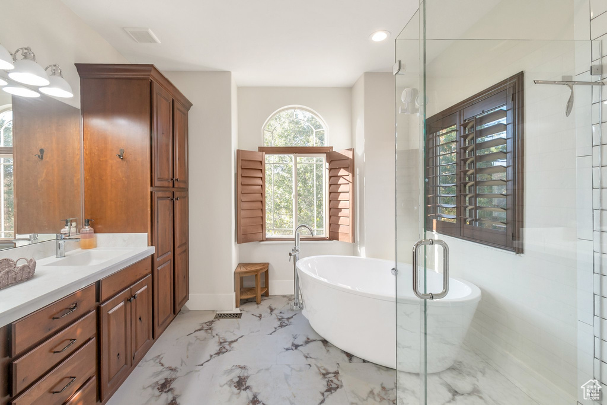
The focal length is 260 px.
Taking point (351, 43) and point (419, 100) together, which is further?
point (351, 43)

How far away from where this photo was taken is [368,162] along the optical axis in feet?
10.0

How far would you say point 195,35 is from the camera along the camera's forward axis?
226 cm

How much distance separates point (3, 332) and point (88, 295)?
449 millimetres

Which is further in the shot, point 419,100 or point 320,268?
point 320,268

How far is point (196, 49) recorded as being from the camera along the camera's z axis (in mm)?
2479

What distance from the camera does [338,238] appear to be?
331 centimetres

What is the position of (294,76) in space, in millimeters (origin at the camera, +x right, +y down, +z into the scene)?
(-102, -1488, 3090)

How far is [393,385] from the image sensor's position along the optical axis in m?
1.75

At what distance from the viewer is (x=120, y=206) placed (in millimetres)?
2039

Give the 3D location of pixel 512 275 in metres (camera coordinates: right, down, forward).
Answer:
(0.75, 0.26, 0.93)

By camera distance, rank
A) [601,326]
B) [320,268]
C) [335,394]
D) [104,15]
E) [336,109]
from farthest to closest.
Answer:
[336,109]
[320,268]
[104,15]
[335,394]
[601,326]

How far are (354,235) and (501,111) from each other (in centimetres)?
242

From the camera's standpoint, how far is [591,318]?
2.96 ft

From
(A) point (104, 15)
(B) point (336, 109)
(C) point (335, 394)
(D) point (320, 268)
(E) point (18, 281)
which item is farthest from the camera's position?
(B) point (336, 109)

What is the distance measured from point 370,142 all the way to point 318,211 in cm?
113

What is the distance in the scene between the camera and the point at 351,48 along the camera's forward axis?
2486 millimetres

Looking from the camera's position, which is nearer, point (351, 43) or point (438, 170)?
point (438, 170)

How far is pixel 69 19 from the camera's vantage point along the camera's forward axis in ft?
6.28

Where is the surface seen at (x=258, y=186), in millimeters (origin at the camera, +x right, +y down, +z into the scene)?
(-570, -201, 3277)

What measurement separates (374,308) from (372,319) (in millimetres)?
85

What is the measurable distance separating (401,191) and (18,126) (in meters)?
2.18

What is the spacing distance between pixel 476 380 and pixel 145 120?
2.51 meters
